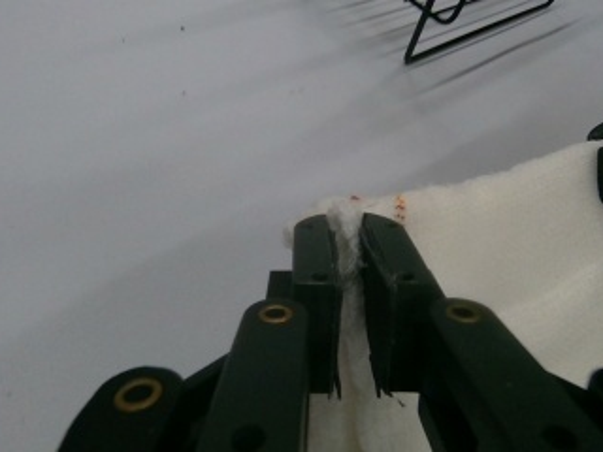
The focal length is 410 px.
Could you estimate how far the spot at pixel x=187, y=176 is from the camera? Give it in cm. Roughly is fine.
Approximately 19 centimetres.
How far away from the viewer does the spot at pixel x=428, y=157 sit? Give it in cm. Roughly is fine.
It's 22 centimetres away.
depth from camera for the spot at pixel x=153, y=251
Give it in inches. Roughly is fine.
Estimated at 6 inches.
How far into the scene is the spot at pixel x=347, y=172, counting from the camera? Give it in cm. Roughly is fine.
I'd say 21 centimetres.
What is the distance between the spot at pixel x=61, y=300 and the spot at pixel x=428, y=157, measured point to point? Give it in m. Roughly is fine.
The distance is about 0.18 metres.
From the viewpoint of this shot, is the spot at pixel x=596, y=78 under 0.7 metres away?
yes
